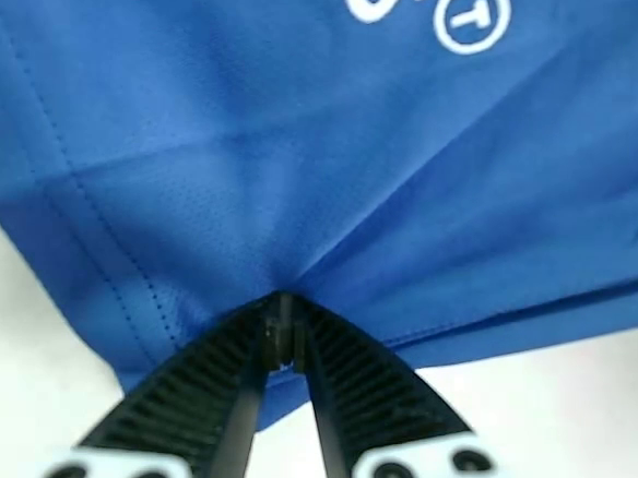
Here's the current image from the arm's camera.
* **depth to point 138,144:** 3.7 inches
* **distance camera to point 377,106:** 3.9 inches
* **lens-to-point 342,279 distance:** 4.7 inches
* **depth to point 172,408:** 3.3 inches
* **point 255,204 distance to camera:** 4.1 inches
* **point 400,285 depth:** 4.8 inches
